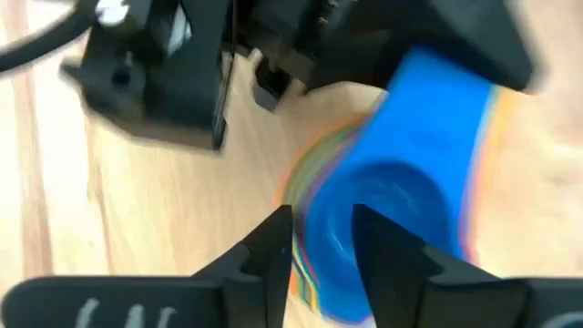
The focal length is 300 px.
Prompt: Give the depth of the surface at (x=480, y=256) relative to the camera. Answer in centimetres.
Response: 16.6 centimetres

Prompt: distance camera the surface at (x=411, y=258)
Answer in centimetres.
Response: 6.5 centimetres

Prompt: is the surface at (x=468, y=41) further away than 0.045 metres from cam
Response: yes

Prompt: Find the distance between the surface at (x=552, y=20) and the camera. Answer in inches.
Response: 6.9 inches

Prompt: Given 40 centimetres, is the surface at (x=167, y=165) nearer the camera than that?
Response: yes

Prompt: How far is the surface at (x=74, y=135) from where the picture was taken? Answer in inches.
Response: 8.5 inches

